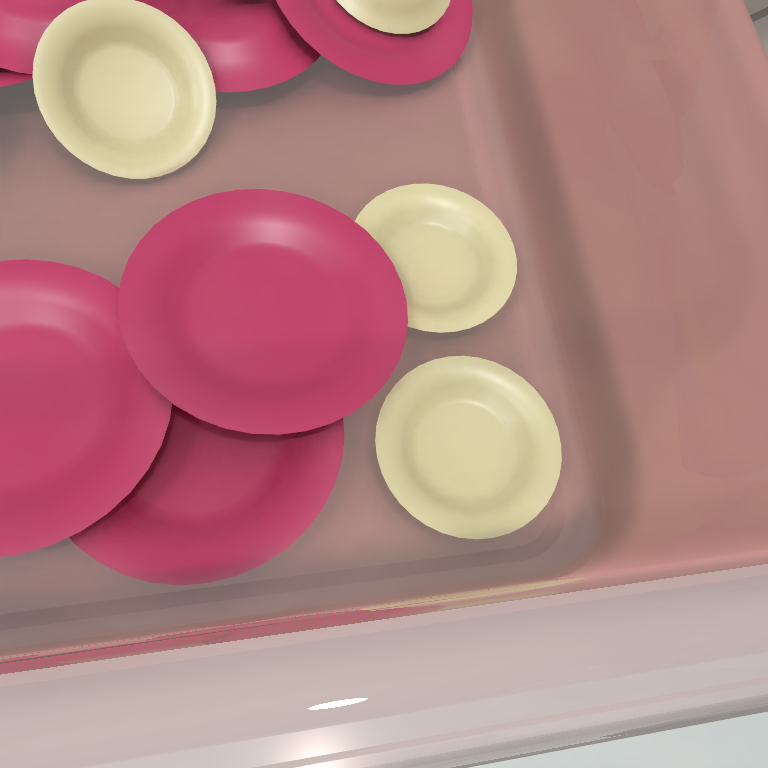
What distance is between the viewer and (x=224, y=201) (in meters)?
0.192

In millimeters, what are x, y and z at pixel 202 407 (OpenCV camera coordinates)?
(-42, 5, 166)

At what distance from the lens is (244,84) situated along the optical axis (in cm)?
21.3

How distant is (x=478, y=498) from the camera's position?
18.1 centimetres

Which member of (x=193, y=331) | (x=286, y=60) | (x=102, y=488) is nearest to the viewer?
(x=102, y=488)

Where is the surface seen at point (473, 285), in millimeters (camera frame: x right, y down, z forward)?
(25, -28, 204)

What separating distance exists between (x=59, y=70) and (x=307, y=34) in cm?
7.1

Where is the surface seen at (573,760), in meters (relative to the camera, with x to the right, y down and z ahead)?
(0.110, 0.218, 0.416)

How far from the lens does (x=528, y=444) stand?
18.6 centimetres

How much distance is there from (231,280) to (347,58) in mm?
84

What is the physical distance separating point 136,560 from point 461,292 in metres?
0.110

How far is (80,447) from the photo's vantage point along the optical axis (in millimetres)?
166

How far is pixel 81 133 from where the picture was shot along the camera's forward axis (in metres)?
0.197

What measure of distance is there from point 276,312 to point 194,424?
0.035 m

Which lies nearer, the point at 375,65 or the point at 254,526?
the point at 254,526

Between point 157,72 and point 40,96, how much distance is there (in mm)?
33

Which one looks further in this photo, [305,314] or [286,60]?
[286,60]

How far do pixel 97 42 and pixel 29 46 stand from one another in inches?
0.71

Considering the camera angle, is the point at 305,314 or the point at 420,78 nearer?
the point at 305,314

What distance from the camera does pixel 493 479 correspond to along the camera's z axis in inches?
7.23

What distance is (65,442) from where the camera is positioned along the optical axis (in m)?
0.166

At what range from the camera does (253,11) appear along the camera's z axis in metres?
0.217

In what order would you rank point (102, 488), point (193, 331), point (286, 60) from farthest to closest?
point (286, 60), point (193, 331), point (102, 488)
